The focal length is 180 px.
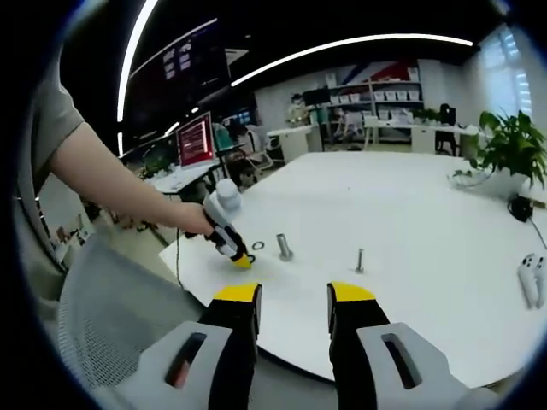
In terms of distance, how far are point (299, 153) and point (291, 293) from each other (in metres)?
3.703

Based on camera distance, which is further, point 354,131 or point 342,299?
point 354,131

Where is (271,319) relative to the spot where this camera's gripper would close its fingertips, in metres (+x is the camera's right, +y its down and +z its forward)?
(-0.040, 0.147, 0.144)

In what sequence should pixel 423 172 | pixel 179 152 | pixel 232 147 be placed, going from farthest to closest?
pixel 232 147 > pixel 179 152 > pixel 423 172

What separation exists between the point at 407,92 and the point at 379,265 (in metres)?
5.203

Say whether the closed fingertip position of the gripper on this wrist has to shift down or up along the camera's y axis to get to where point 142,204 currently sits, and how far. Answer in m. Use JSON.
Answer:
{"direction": "up", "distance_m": 0.056}

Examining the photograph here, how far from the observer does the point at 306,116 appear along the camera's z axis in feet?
14.327

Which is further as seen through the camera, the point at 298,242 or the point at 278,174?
the point at 278,174

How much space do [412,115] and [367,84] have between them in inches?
94.45

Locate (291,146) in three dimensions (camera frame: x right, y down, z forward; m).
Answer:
(0.094, -1.256, 3.766)

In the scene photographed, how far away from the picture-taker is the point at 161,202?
26.7 centimetres

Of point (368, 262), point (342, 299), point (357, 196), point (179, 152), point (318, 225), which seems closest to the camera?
point (342, 299)

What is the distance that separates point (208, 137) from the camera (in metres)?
0.738

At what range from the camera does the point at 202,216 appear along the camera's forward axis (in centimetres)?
32.0

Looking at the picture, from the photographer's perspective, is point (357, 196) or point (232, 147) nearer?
point (357, 196)

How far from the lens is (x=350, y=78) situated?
407.3 centimetres

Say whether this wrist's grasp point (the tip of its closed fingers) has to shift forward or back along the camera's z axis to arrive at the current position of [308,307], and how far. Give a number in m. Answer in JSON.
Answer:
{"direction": "forward", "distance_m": 0.155}

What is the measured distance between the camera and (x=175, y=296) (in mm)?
318

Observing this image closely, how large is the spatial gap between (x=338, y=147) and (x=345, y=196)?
4062mm

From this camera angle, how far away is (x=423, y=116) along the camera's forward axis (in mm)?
2203

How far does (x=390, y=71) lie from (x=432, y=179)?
16.295ft

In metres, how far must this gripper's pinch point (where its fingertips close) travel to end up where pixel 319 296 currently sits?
0.210

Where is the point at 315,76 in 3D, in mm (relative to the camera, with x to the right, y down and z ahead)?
(864, -3933, 4490)

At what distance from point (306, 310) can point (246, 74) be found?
558.3 centimetres

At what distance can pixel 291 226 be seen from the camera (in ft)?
1.727

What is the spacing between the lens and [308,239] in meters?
0.457

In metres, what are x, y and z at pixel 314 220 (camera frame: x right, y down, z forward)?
(0.078, 0.047, 0.528)
